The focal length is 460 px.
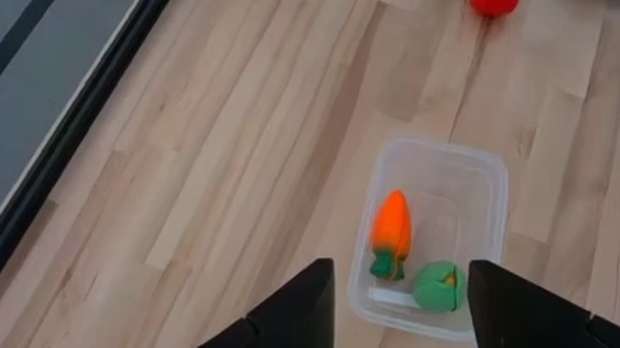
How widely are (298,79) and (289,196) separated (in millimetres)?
147

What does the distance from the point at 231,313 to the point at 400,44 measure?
0.369 meters

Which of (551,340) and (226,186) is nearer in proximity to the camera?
(551,340)

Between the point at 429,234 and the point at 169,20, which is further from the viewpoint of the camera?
the point at 169,20

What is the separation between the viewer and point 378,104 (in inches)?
21.04

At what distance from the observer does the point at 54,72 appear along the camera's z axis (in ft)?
5.436

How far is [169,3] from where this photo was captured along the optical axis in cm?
61.1

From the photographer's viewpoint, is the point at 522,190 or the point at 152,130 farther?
the point at 152,130

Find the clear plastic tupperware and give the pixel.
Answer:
(475, 178)

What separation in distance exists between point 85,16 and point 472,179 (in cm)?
167.5

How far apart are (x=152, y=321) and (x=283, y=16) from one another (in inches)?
15.27

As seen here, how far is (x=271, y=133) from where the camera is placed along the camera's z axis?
53.1cm

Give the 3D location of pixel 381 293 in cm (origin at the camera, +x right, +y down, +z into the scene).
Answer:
(7.3, 12.2, 45.2)

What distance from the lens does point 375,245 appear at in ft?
1.446

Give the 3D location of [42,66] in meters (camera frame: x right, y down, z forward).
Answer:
(-0.891, -0.356, 1.668)

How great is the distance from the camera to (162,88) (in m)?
0.564

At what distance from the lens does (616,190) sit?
18.53 inches

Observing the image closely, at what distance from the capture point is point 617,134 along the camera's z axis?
19.49 inches
